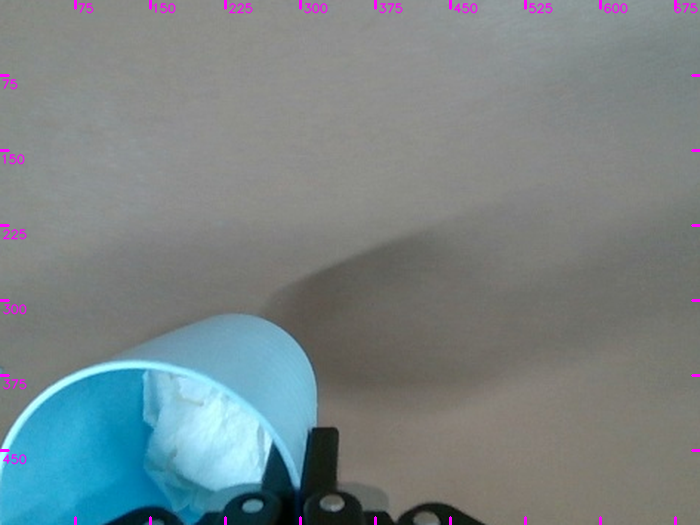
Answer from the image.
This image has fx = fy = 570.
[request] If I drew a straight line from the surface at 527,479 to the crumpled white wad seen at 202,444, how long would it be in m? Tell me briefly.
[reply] About 0.148 m, straight-line.
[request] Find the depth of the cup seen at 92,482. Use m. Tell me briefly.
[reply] I'd estimate 0.174 m.
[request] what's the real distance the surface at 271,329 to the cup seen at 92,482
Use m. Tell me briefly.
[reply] roughly 0.079 m
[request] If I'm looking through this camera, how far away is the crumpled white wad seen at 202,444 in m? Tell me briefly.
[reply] I'd say 0.198 m.
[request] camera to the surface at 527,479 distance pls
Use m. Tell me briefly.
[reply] Its depth is about 0.258 m.
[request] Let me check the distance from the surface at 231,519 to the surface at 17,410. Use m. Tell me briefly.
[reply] Around 0.196 m, point to point.
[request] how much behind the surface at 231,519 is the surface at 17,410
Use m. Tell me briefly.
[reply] My estimate is 0.147 m.
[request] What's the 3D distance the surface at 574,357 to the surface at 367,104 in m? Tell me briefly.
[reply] About 0.136 m.
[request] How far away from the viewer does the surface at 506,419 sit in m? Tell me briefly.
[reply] It's 0.251 m away.
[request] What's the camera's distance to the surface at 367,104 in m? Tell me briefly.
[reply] Looks like 0.221 m.
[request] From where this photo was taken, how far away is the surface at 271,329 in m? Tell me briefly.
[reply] I'd say 0.222 m.
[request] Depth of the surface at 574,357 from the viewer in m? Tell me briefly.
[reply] Looks like 0.242 m.
